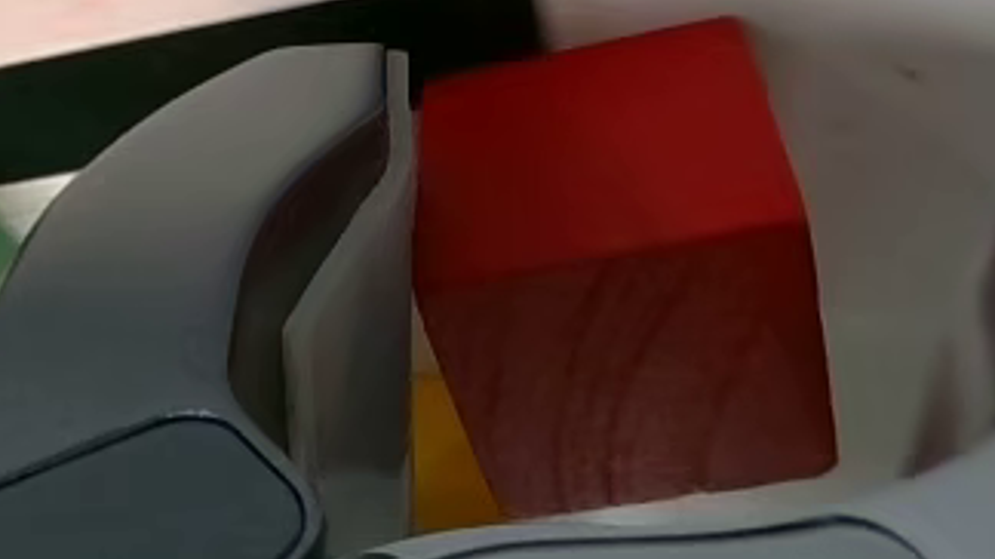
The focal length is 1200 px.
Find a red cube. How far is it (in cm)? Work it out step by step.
Pixel: (621, 268)
Opposite edges: (419, 305), (809, 240)
Apparent span = sqrt((809 - 419)^2 + (305 - 240)^2) = 395 px
Real span ≈ 3.9 cm
Depth = focal length * real span / apparent span = 1200 * 3.9 / 395 = 11.8 cm
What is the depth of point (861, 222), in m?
0.160
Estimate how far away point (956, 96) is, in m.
0.147
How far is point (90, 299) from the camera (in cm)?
8.6
